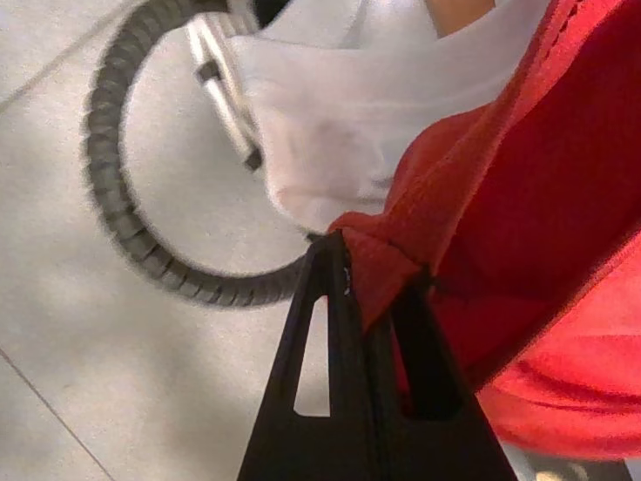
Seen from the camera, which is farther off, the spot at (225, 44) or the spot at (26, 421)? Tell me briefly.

I'd go with the spot at (26, 421).

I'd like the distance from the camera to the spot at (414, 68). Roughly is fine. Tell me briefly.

20 centimetres.

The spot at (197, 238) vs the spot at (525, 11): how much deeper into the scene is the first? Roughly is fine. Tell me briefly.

The spot at (197, 238) is 41 centimetres farther back.

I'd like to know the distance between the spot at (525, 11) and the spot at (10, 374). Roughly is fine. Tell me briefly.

Just about 73 centimetres.

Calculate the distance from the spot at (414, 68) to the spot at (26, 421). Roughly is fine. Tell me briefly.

Around 74 centimetres.

